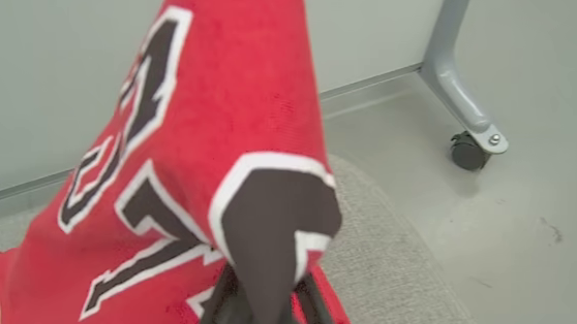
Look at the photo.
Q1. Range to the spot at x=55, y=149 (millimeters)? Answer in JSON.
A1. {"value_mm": 661}

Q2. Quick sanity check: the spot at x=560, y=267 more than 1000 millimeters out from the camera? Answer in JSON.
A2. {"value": false}

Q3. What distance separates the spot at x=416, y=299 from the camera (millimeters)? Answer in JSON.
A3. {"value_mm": 316}

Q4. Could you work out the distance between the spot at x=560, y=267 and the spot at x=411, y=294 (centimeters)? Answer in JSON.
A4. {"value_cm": 45.9}

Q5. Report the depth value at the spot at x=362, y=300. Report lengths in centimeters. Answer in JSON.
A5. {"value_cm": 30.6}

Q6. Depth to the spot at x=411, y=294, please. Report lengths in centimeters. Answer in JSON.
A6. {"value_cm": 31.7}

